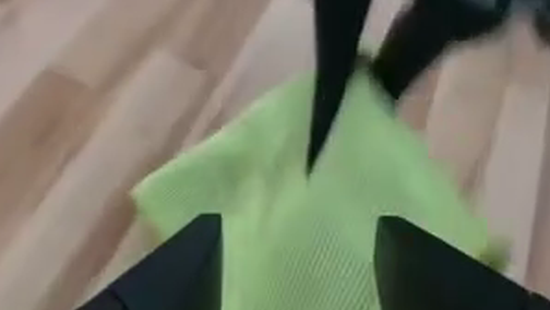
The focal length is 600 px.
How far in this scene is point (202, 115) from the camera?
348 mm

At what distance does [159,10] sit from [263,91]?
0.278 feet

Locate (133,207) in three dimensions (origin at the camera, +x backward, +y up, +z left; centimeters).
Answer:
(-30.7, -2.7, 7.3)

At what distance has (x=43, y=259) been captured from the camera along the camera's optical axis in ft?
0.918

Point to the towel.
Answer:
[307,303]

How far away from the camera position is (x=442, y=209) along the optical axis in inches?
8.90

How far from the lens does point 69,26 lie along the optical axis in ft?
1.142

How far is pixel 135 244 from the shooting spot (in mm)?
298

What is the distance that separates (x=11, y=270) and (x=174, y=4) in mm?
195

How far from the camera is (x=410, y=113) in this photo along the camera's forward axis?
40.3 centimetres

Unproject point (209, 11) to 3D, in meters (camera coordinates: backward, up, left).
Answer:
(-0.390, 0.094, 0.043)

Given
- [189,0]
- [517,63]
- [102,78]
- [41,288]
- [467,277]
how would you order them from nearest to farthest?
[467,277] < [41,288] < [102,78] < [189,0] < [517,63]

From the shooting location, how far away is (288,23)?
40.8 centimetres

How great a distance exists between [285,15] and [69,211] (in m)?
0.201

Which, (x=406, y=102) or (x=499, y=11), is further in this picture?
(x=406, y=102)

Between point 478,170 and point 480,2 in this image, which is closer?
point 480,2

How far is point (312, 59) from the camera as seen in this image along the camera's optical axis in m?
0.398

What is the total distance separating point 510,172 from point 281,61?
0.171 meters
